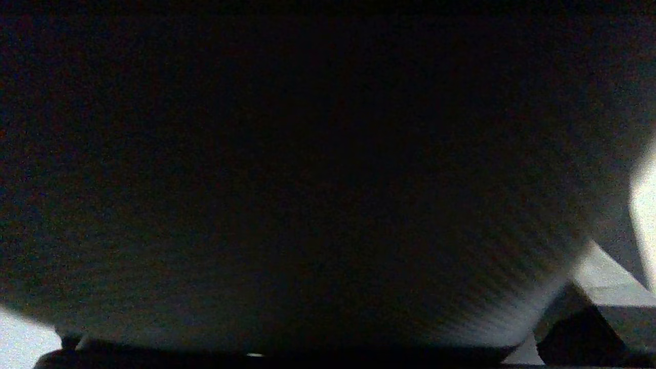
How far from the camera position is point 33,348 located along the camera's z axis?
0.384 meters
